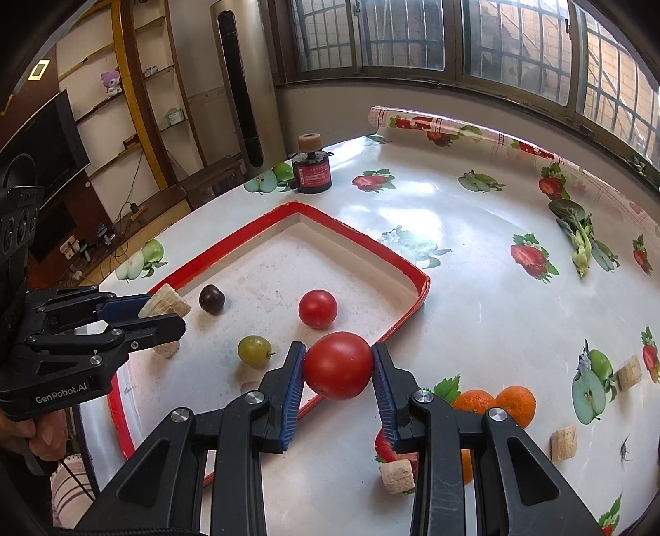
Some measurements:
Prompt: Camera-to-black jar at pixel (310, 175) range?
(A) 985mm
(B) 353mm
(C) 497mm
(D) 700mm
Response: B

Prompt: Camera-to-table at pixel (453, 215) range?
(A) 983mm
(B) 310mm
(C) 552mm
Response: B

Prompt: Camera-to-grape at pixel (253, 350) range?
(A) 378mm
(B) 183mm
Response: B

